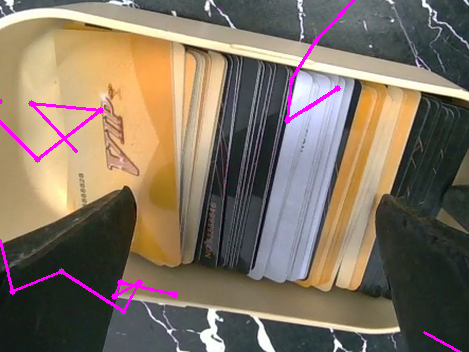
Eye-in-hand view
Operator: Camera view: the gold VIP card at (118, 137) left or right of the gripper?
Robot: left
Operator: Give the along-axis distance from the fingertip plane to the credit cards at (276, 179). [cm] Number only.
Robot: 0.7
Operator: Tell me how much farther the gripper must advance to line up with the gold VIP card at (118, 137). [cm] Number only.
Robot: 1.5
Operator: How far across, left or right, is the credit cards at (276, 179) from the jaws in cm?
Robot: right by 0.9
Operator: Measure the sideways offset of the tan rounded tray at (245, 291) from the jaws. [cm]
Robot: left by 0.3
